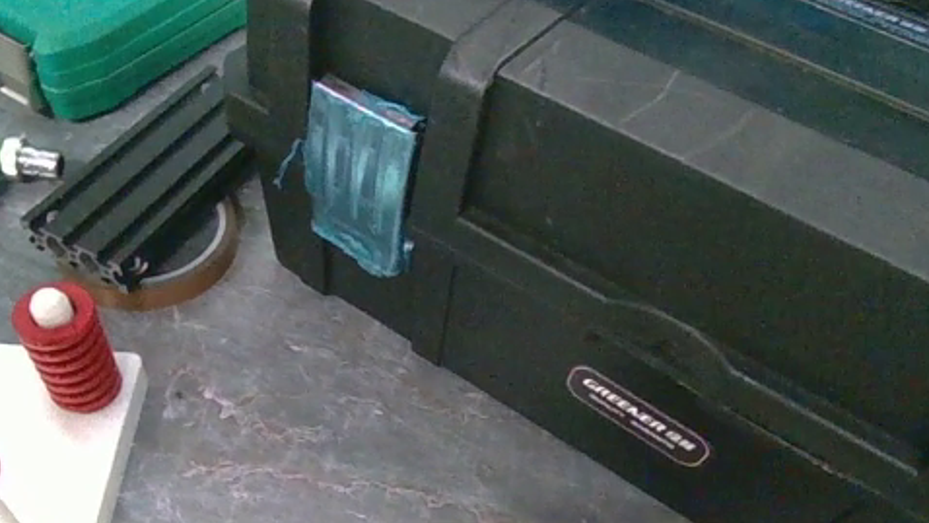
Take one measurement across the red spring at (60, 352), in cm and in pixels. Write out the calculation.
Physical size ≈ 2.8 cm
Endpoints: (36, 365), (104, 331)
Apparent size = √((104 - 36)² + (365 - 331)²) = 76 px
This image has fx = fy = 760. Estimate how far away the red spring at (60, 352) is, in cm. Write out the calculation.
Distance = focal length · physical size / apparent size = 760 · 2.8 / 76 = 28.0 cm
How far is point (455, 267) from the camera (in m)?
0.295
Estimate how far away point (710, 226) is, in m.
0.216
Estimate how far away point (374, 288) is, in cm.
35.3
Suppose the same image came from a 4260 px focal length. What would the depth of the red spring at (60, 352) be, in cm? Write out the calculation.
Distance = focal length · physical size / apparent size = 4260 · 2.8 / 76 = 156.9 cm
